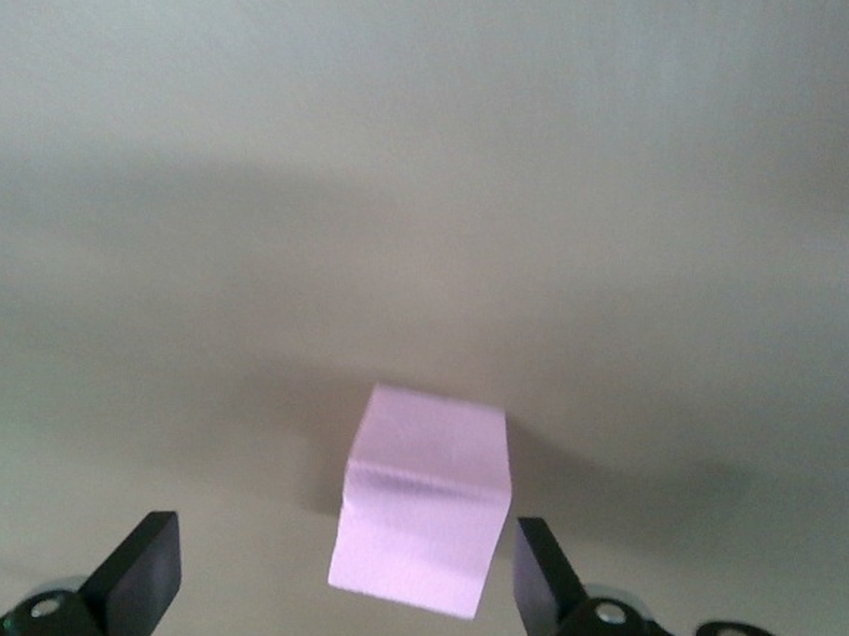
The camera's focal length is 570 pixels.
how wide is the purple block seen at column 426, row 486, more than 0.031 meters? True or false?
true

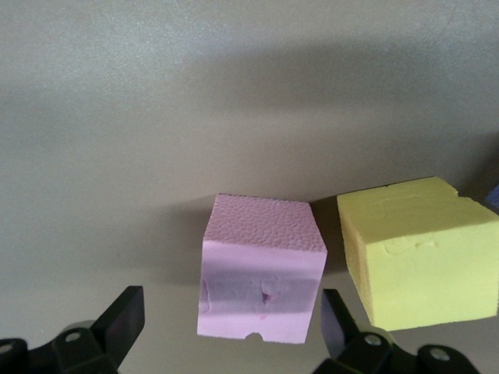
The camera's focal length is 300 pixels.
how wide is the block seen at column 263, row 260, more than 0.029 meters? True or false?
true

